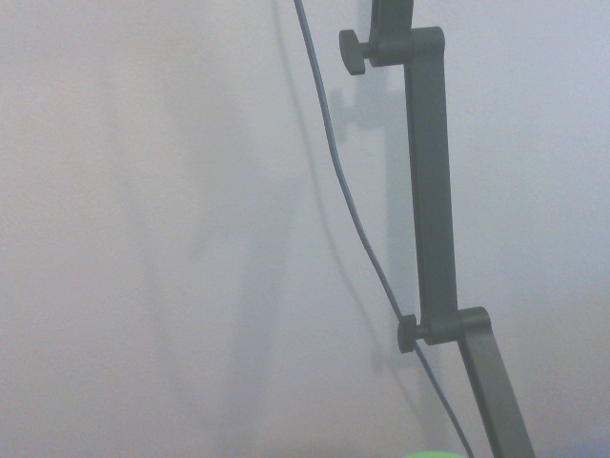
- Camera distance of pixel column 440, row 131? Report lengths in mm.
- It's roughly 417 millimeters from the lens.
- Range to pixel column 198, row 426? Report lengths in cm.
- About 61.2 centimeters from the camera.
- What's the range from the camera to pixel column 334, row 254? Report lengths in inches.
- Pixel column 334, row 254 sits about 22.3 inches away.
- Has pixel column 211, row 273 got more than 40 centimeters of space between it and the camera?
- Yes.
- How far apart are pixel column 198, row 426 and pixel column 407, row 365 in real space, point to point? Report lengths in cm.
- Around 23.2 centimeters.
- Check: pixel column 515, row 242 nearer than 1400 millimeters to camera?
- Yes.
